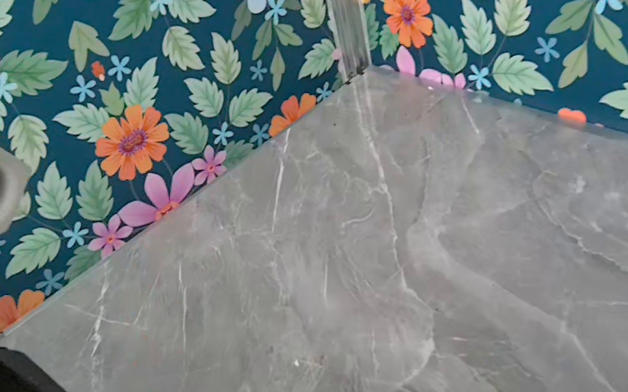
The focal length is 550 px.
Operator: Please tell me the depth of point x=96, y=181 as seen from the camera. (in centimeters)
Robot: 70cm
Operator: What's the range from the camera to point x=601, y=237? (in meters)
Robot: 0.52m
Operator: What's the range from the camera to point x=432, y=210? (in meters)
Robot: 0.59m
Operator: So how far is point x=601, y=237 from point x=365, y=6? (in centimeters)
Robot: 48cm
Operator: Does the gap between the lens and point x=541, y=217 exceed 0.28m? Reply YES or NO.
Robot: YES
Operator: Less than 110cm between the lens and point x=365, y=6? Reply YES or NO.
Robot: YES
